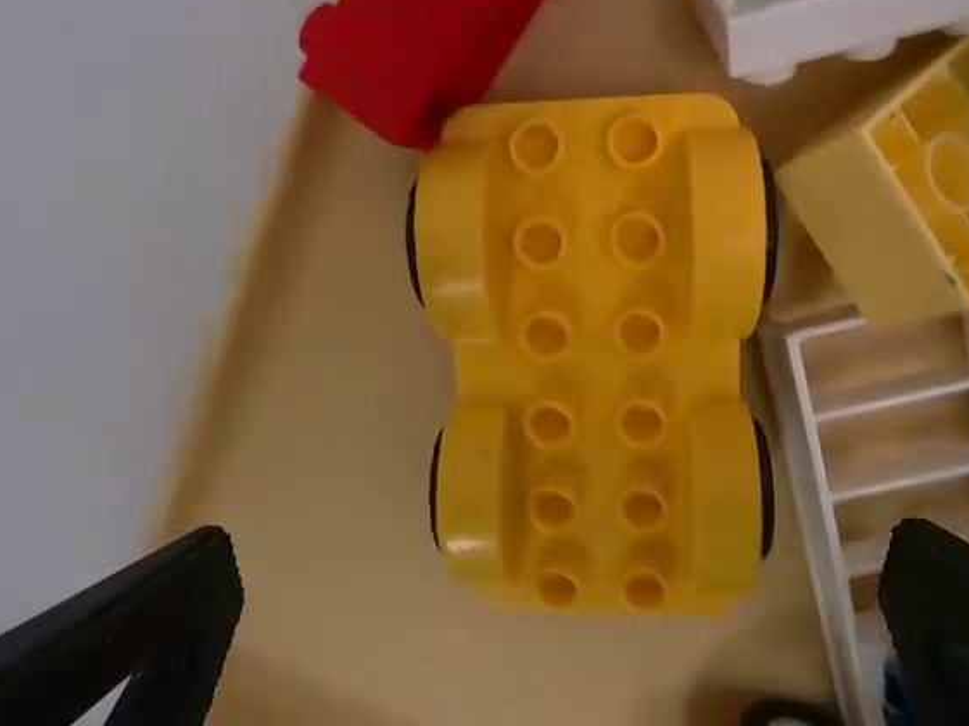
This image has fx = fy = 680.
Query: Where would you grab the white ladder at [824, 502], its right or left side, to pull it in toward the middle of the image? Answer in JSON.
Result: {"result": "left"}
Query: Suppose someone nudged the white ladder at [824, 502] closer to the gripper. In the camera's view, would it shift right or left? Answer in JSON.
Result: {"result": "left"}
